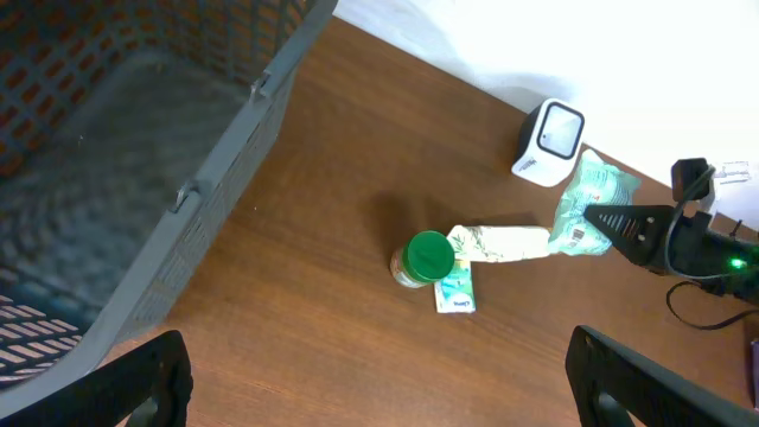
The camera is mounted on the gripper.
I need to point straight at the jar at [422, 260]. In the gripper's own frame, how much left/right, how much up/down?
right: 5.3 cm / down: 20.1 cm

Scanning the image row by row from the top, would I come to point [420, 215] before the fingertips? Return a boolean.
true

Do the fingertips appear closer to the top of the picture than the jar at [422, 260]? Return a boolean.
false

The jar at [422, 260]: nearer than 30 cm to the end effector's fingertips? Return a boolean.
false

